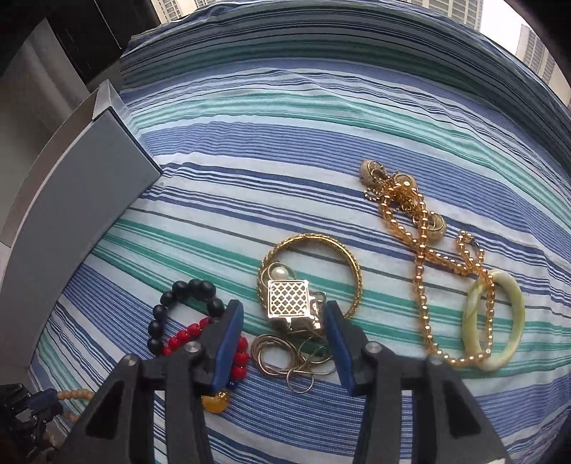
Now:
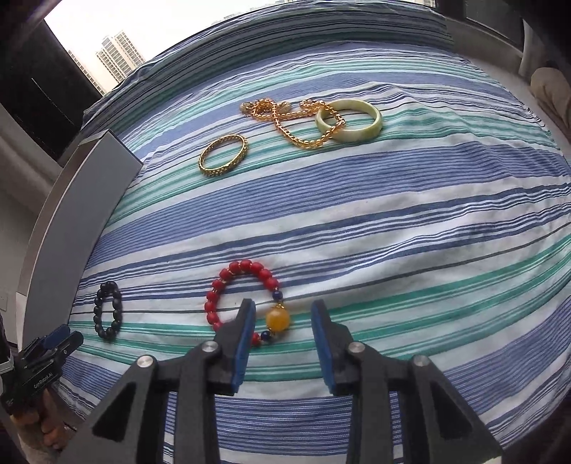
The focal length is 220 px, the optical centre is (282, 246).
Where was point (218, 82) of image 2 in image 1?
[322, 72]
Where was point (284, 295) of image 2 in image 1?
out of view
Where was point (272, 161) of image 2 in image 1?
hidden
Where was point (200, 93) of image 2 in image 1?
[289, 76]
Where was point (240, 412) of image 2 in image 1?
out of view
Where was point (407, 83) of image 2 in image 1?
[550, 250]
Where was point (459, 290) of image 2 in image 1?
out of view
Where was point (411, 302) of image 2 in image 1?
out of view
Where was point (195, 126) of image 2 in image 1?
[267, 146]
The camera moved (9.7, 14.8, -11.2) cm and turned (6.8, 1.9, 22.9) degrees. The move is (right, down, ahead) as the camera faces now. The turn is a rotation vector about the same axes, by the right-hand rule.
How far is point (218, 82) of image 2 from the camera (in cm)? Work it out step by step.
Match in image 1: (322, 72)
Lens distortion: too large to triangulate
Depth ≈ 37.8 cm
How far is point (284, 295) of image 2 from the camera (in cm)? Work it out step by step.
Match in image 1: out of view, so can't triangulate
Depth ≈ 16.2 cm
